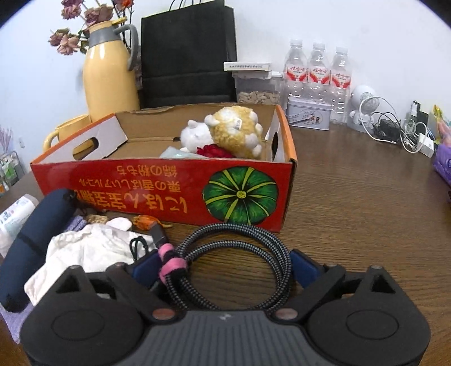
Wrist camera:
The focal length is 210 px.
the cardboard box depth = 17 cm
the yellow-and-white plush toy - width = 6 cm
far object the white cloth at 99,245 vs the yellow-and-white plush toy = The yellow-and-white plush toy
